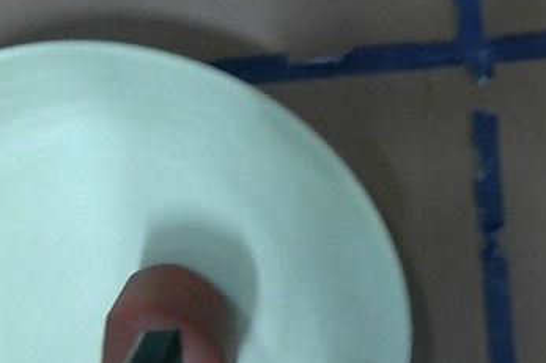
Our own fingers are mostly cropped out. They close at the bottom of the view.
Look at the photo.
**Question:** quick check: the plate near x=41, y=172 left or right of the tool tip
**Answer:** left

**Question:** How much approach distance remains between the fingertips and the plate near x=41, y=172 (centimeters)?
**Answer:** around 9.2 cm

